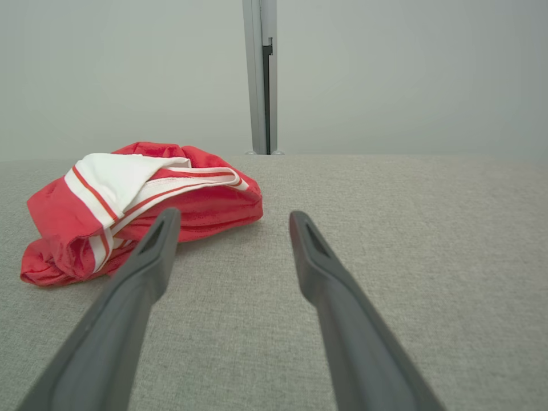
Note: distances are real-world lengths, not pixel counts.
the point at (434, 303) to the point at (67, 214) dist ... 10.2 inches
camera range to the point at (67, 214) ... 6.9 inches
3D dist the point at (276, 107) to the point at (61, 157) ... 26.8 inches
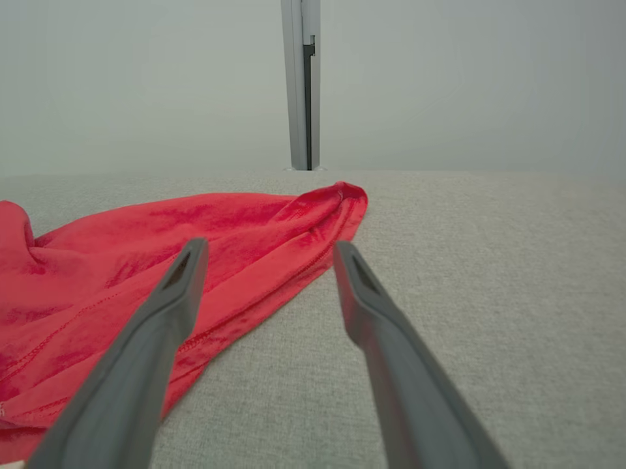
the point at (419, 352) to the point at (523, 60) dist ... 26.1 inches
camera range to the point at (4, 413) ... 5.1 inches
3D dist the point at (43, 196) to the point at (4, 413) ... 13.7 inches
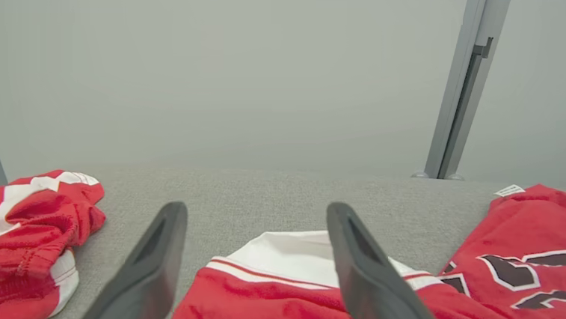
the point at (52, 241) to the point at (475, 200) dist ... 15.7 inches
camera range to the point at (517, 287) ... 8.9 inches
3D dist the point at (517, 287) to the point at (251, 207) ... 8.9 inches
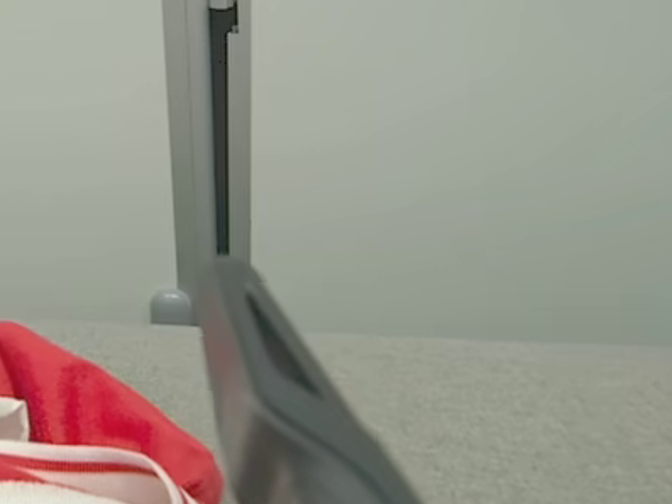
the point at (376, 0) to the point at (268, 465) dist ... 22.9 inches
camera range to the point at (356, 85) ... 25.8 inches
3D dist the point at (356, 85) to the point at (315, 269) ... 6.2 inches
